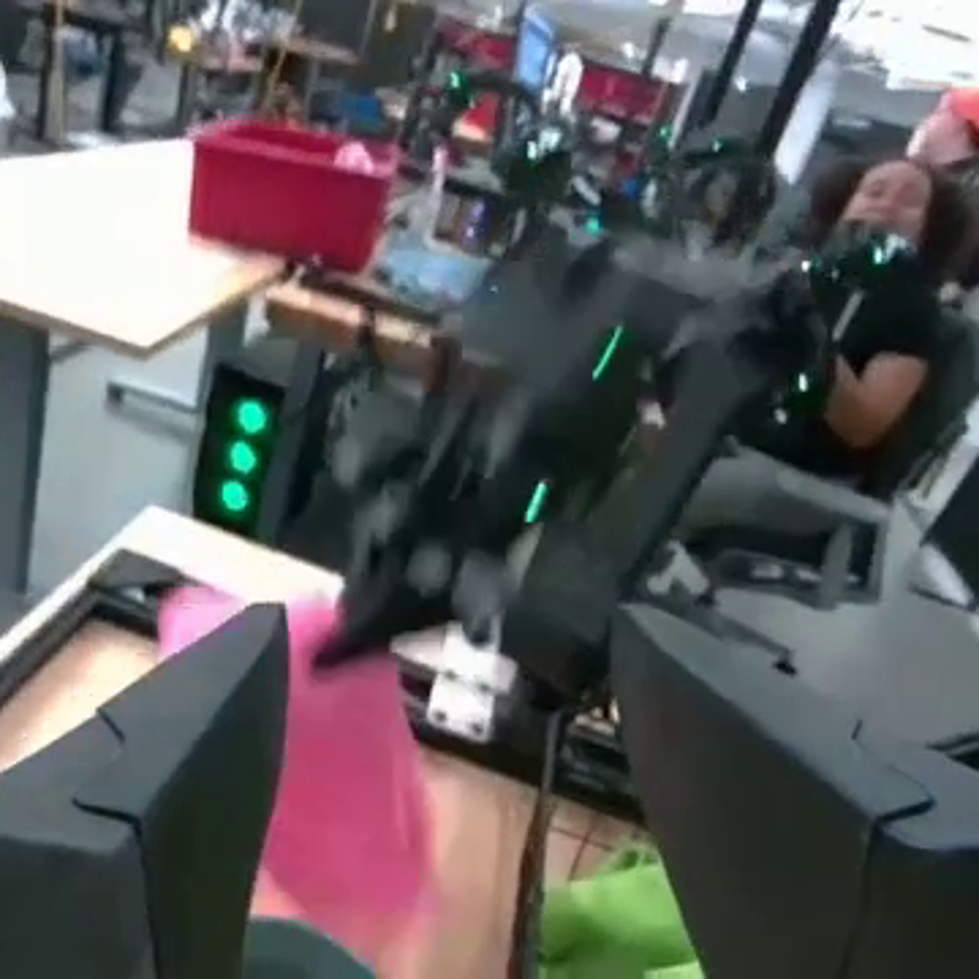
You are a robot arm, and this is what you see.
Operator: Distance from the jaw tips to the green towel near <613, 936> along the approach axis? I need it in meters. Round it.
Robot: 0.27 m
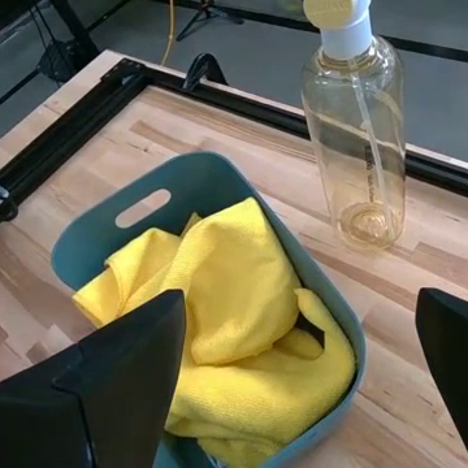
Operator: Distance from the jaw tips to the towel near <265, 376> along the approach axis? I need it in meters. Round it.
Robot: 0.18 m
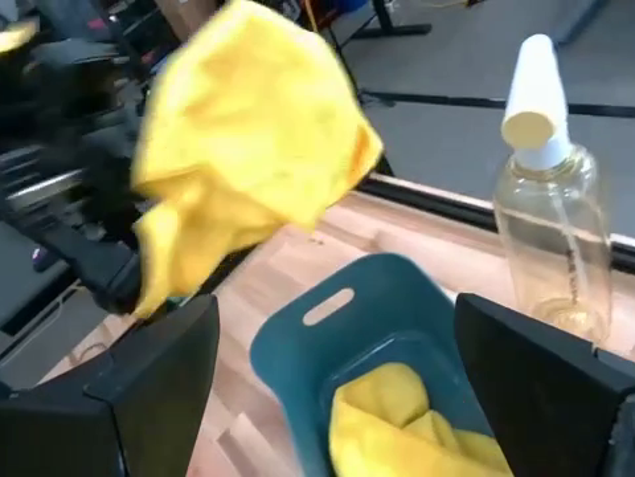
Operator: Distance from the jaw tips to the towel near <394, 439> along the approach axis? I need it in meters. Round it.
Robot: 0.19 m
